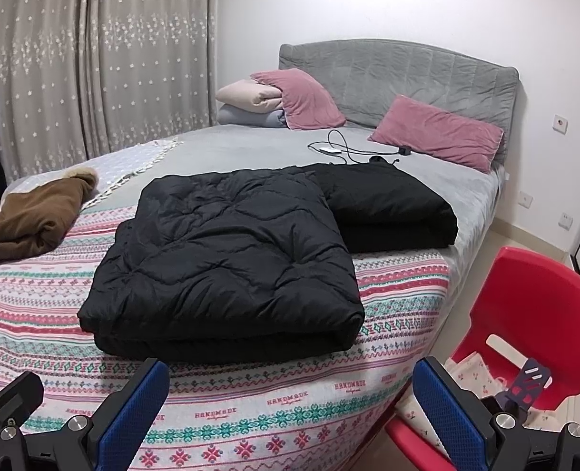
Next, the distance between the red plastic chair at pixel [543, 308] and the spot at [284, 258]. Around 426 mm.
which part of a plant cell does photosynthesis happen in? the chloroplasts
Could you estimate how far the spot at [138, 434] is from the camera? That's 70 mm.
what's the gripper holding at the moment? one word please nothing
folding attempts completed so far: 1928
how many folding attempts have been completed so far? 1928 folding attempts have been completed so far.
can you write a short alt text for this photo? a robot gripper faces a bed with folded black bedding on a patterned cover, next to a red chair.
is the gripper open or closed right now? it's wide open
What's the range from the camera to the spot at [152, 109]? Looks like 2189 mm.
